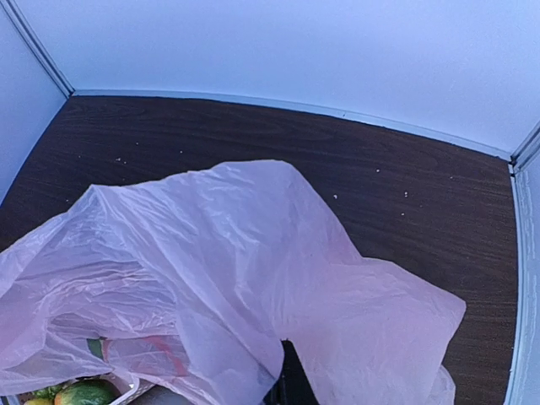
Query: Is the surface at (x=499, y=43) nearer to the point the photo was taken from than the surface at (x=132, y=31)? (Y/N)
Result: Y
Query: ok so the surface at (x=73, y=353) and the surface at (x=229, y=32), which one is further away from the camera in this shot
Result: the surface at (x=229, y=32)
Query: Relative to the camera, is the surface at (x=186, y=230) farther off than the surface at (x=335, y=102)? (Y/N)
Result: N
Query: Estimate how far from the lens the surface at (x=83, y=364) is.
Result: 13.3 cm
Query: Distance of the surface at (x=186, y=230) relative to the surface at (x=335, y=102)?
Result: 44.1 cm
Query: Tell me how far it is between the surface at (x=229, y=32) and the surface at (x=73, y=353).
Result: 48.7 cm
